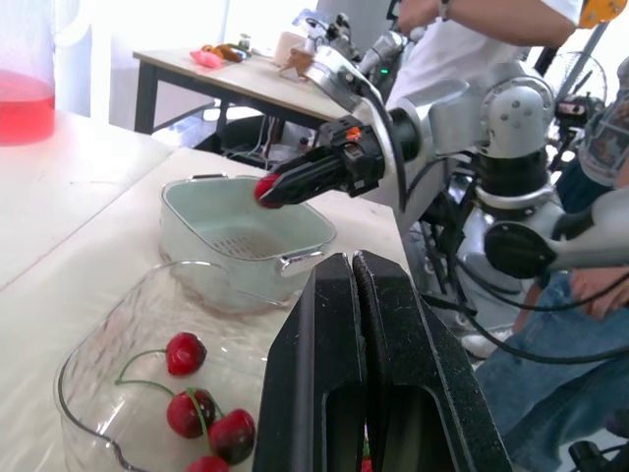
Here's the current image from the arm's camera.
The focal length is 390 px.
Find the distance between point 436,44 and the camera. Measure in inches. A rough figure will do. It's 39 in away.
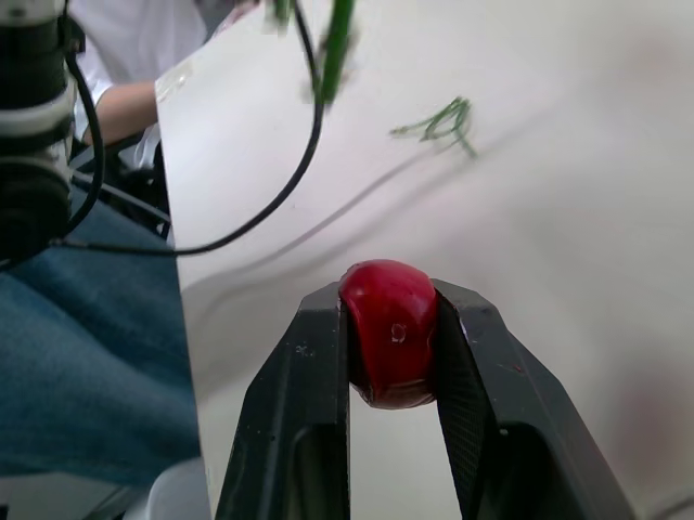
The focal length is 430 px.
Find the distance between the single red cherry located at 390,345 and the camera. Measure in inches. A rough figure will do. It's 3 in away.
